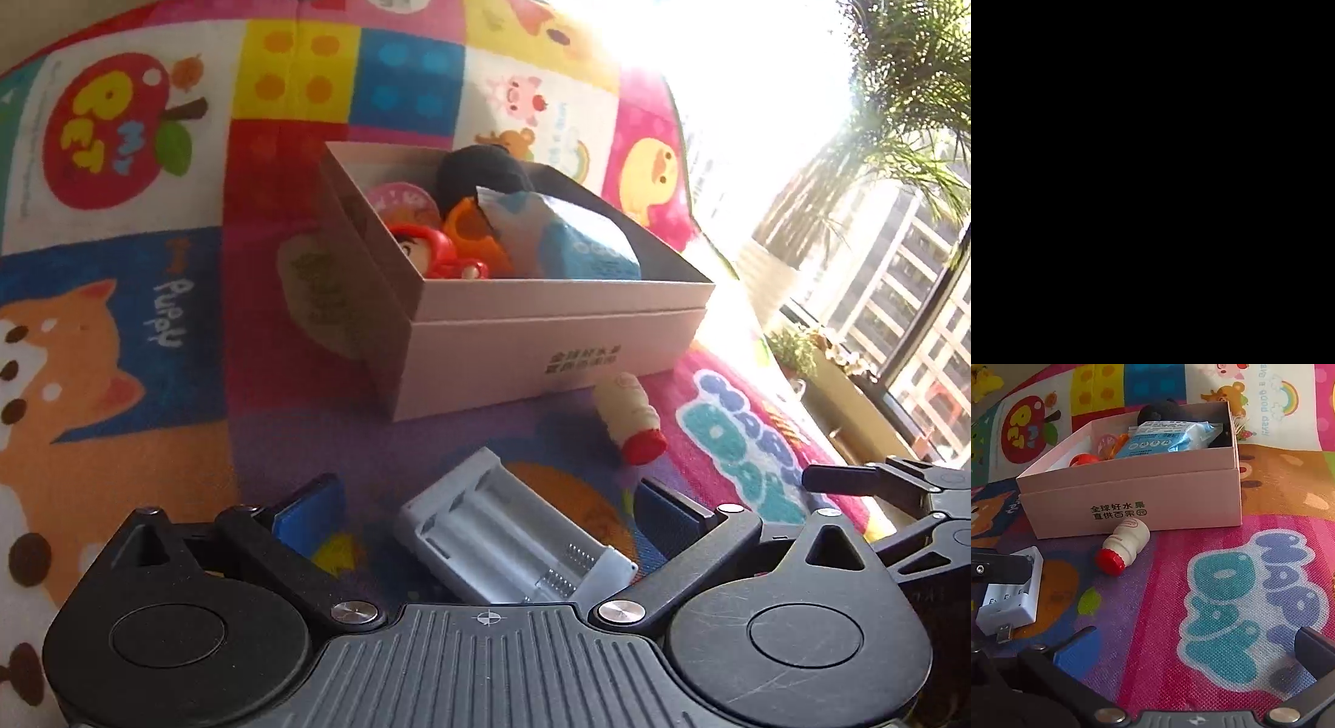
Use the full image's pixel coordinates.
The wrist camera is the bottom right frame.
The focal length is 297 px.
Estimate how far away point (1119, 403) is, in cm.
41.3
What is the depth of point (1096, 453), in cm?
34.6
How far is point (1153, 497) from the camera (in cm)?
22.6
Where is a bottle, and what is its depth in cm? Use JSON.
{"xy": [1123, 544], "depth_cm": 20.5}
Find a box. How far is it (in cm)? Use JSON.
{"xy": [1133, 492], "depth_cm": 22.5}
